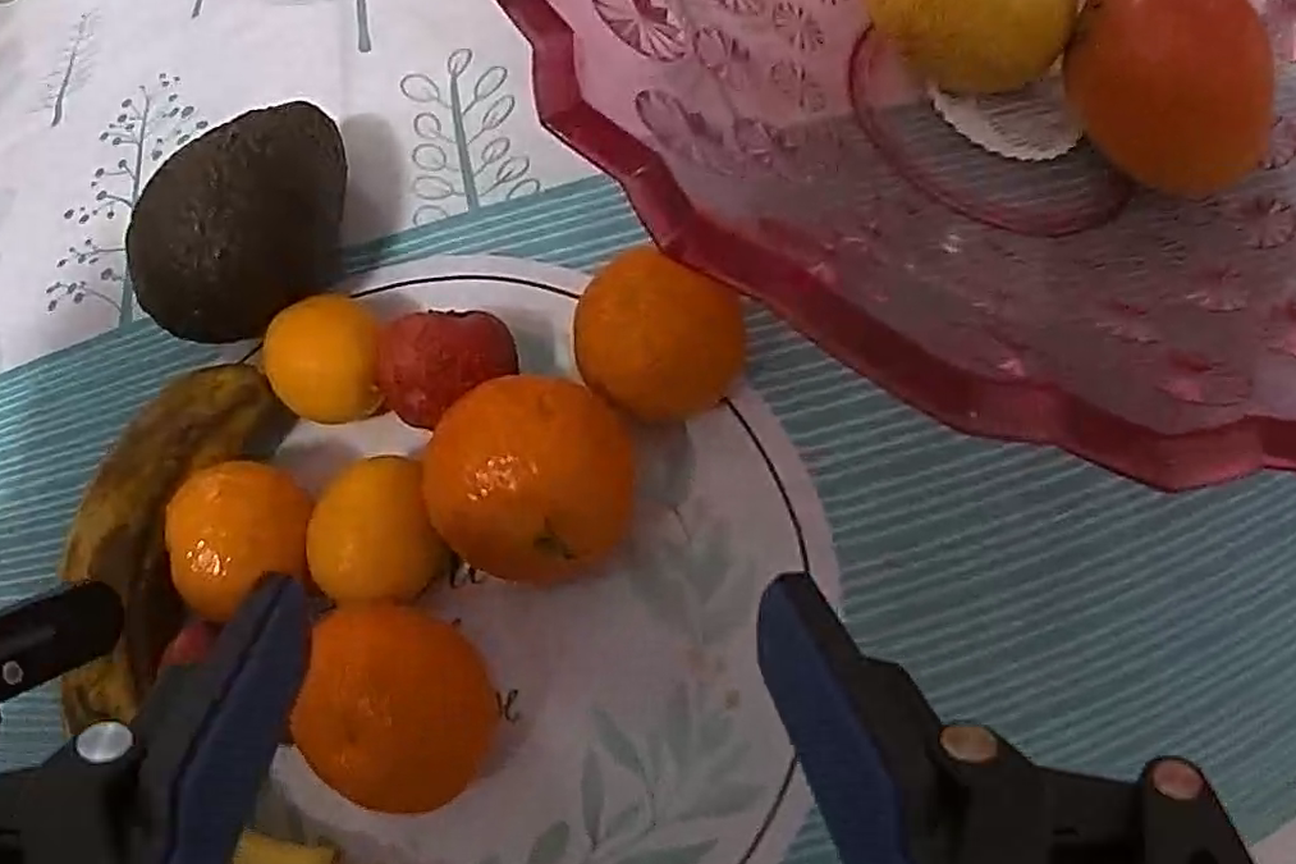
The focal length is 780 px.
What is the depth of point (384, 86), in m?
0.26
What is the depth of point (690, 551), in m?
0.17
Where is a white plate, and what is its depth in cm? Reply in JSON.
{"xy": [641, 798], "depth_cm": 15.3}
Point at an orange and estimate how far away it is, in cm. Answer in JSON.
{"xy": [527, 464], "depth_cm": 14.9}
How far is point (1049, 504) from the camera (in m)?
0.15
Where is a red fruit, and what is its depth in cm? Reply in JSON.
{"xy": [435, 359], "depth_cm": 17.4}
